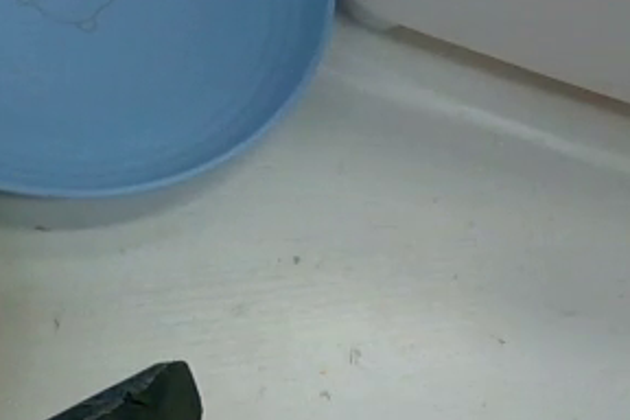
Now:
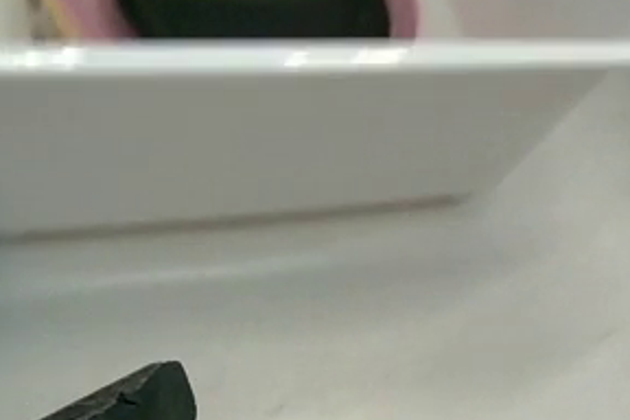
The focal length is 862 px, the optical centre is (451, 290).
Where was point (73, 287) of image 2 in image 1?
[419, 104]
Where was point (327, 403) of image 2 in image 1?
[621, 328]
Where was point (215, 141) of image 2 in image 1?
out of view
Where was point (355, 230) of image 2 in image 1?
out of view
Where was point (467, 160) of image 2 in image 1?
out of view
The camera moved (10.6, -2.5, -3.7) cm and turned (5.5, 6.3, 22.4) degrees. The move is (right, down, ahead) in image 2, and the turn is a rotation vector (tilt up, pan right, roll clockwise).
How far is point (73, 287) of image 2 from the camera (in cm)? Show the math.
Same point in image 1: (419, 104)
Lens distortion: small
Without the rotation = (419, 104) rotated by (-5.5, -6.3, -22.4) degrees = (274, 229)
Shift in x = 274 − 73 = 201 px
Pixels from centre = 274 − 451 = -177 px
Depth = (focal length × move right − pixels from centre × move ahead) ÷ shift = (862 × 10.6 − (-177) × (-3.7)) ÷ 201 = (9137.2 − 654.9) ÷ 201 = 8482.3 ÷ 201 = 42.2 cm
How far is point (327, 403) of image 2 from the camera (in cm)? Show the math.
Same point in image 1: (621, 328)
Lens distortion: small
Without the rotation = (621, 328) rotated by (-5.5, -6.3, -22.4) degrees = (545, 359)
Shift in x = 545 − 327 = 218 px
Pixels from centre = 545 − 451 = 94 px
Depth = (focal length × move right − pixels from centre × move ahead) ÷ shift = (862 × 10.6 − 94 × (-3.7)) ÷ 218 = (9137.2 − (-347.8)) ÷ 218 = 9485 ÷ 218 = 43.5 cm
